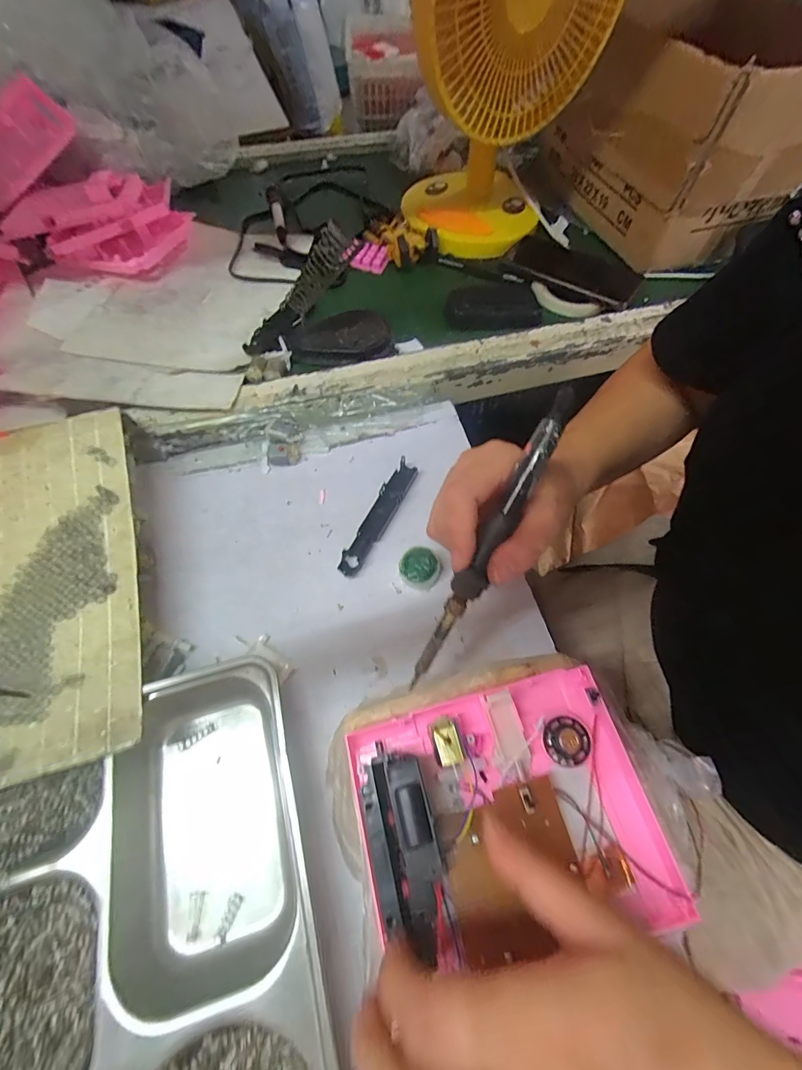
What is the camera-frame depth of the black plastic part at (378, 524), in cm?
37.1
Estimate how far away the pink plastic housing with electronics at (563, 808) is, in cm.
23.6
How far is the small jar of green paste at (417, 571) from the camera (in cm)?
34.8
